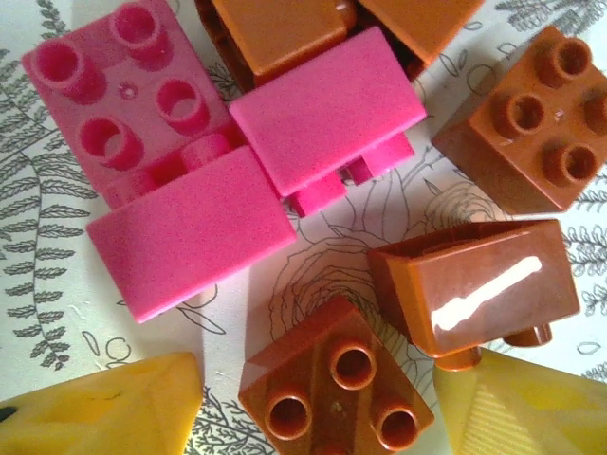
Which direction, right or left, would a robot push the pink brick at pixel [123, 84] to get it to the orange-brown brick at pixel [325, 391]?
Right
Looking at this image, is the magenta-pink lego at pixel [340, 109] narrow enough for a gripper whose fingers open to 60 millimetres?
Yes
In screen terms, is the orange-brown brick at pixel [325, 391] up or down from the magenta-pink lego at pixel [340, 109]?
Down
is the pink brick at pixel [123, 84] left or right of the magenta-pink lego at pixel [340, 109] in this picture?
Left
